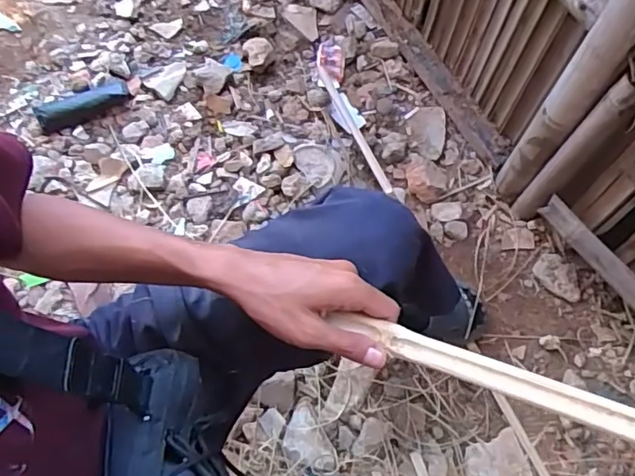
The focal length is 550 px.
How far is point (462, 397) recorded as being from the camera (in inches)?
40.49

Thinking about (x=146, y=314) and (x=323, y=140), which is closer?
(x=146, y=314)

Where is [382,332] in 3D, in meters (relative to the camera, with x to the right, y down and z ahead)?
(0.053, 0.078, 0.448)

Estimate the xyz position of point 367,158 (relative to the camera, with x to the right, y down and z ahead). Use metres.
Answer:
(0.115, -0.183, 1.255)

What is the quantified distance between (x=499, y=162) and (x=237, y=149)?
593 mm

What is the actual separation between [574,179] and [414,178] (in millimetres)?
316

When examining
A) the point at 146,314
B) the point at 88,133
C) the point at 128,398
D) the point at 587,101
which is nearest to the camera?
the point at 128,398

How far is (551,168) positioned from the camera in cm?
104.5

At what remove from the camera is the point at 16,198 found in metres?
0.48

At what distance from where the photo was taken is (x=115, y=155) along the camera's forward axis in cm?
124.6

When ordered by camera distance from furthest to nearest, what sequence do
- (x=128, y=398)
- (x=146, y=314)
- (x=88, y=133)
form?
1. (x=88, y=133)
2. (x=146, y=314)
3. (x=128, y=398)

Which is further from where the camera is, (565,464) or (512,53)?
(512,53)

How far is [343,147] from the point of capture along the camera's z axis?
49.91 inches

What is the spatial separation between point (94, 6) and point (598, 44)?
1.26 m

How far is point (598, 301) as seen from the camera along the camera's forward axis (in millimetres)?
1119

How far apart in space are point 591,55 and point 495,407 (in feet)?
2.07

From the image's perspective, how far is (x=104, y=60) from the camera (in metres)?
1.37

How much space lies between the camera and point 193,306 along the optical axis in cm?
58.2

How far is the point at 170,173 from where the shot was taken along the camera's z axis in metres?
1.23

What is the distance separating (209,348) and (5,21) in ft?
4.46

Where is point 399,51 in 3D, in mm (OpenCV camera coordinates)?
(205, -467, 1368)

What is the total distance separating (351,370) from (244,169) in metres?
0.51
